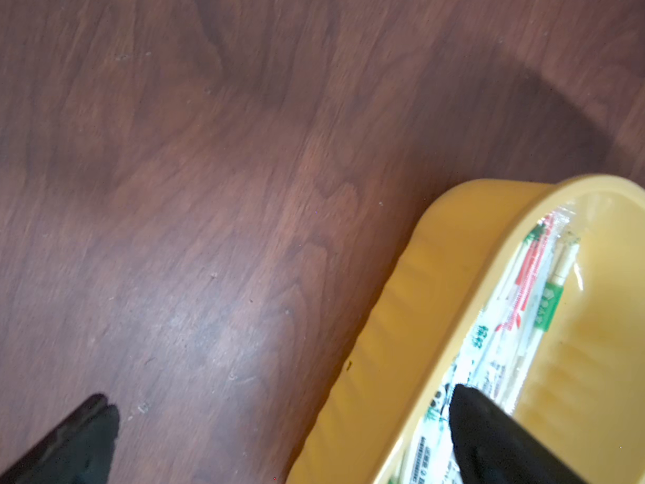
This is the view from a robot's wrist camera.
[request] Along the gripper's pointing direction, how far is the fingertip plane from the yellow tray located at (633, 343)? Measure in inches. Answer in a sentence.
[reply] In the pointing direction, the distance still to close between the jaws and the yellow tray located at (633, 343) is 3.1 in.
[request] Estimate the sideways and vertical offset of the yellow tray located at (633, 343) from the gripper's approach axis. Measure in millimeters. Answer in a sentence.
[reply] The gripper should go 193 mm to the right and 71 mm down.
